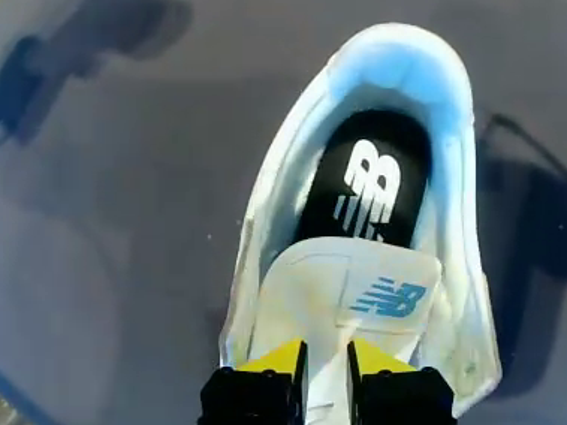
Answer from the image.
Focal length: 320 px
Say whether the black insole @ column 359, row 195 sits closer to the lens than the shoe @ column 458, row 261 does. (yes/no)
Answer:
no
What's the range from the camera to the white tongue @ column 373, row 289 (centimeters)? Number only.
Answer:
10.4
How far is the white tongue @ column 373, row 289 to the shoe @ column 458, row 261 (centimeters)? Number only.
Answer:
3.3
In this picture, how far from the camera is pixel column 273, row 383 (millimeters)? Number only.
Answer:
81
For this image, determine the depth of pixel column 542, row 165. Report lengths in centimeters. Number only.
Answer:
18.3
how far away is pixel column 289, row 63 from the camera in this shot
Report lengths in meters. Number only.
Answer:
0.209
